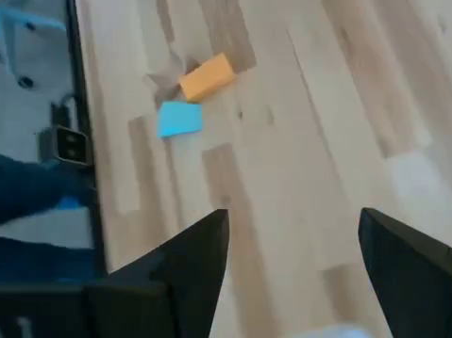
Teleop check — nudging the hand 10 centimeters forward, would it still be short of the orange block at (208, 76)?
Yes

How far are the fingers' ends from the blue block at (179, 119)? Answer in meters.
0.261 meters

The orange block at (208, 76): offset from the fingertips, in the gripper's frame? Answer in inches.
Left by 3.0 inches, up by 1.4 inches, forward by 10.1 inches

